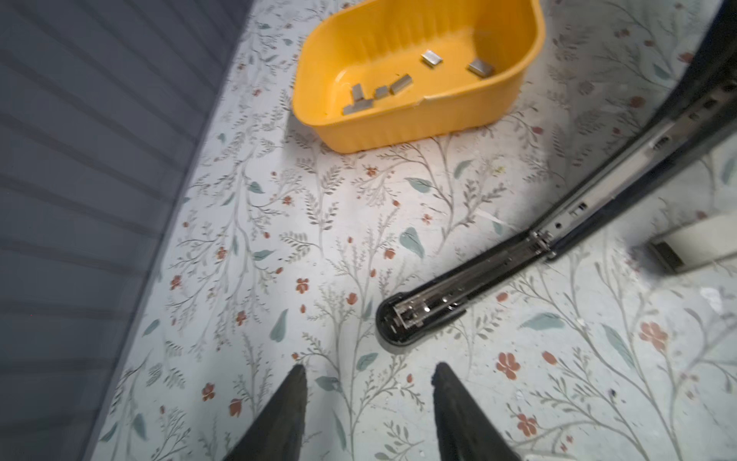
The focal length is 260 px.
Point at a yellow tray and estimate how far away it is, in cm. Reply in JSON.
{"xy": [367, 45], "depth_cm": 34.5}
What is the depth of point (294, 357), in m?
0.26
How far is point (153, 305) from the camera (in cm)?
34.0
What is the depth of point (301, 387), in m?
0.09
